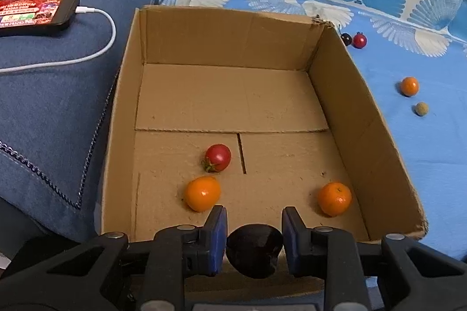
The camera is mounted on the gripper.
**Question:** Poking the phone seen at (47, 13) so it drifts toward the red tomato seen at (216, 157): right or left side, as the camera sees it?
**Answer:** left

**Question:** Should a gripper that must stay clear of the red tomato seen at (216, 157) avoid moving left from the phone seen at (47, 13), as seen by the camera?
**Answer:** no

